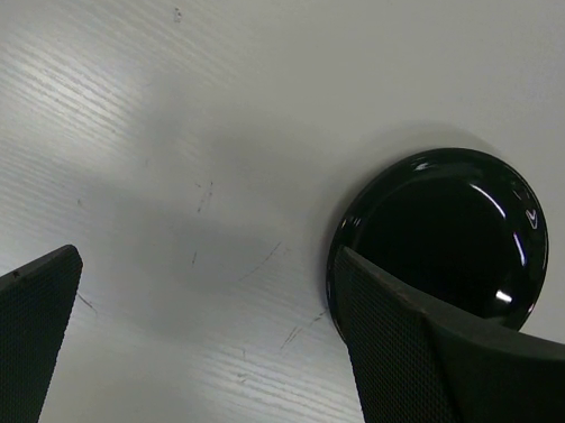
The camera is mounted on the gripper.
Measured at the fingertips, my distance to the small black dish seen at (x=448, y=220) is 7.5 in.
